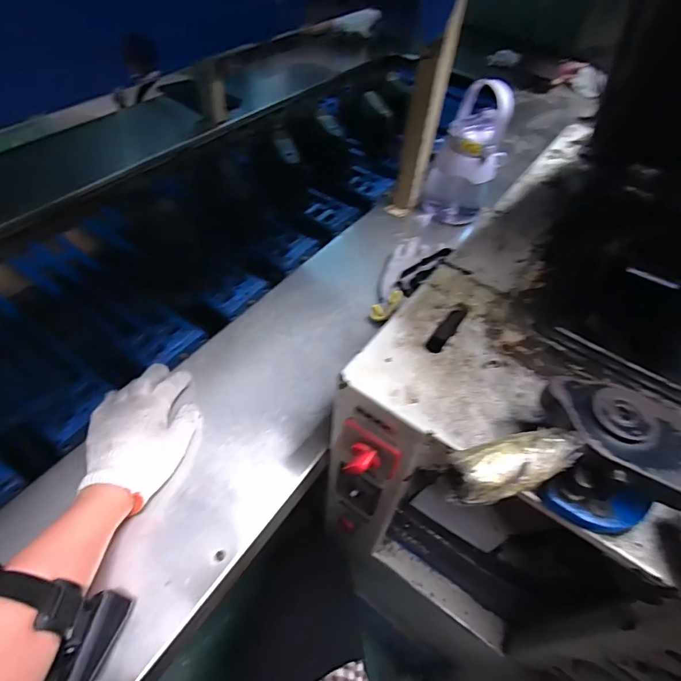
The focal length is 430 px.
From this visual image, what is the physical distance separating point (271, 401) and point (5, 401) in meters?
0.344

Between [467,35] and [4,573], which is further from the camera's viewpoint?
[467,35]

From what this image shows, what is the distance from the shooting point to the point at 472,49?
1.553 metres

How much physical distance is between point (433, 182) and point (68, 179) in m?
0.837

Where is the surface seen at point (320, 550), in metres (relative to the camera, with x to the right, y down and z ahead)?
(-0.037, 0.391, 0.798)

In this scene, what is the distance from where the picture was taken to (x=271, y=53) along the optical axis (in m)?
1.446

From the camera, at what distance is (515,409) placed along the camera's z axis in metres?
0.376

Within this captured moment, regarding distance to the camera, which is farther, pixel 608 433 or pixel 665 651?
pixel 665 651

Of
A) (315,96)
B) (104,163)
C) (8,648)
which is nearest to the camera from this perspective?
(8,648)

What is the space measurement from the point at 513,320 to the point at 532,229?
17.6cm

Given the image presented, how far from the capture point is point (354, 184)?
0.945m

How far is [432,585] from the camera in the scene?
0.621m

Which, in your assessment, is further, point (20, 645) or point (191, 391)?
point (191, 391)

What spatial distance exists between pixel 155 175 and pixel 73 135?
0.306m

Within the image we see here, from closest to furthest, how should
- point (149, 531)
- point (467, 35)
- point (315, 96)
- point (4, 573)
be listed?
point (4, 573)
point (149, 531)
point (315, 96)
point (467, 35)

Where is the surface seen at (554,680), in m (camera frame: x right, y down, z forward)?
(0.250, 0.397, 0.501)

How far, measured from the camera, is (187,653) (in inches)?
36.54

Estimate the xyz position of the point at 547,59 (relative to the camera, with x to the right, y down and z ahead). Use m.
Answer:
(0.645, -0.873, 1.332)

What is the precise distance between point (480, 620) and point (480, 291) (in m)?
0.461

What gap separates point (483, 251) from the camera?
52.4 centimetres

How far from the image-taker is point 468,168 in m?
0.745

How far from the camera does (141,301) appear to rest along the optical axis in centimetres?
69.8

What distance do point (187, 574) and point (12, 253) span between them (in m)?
0.651
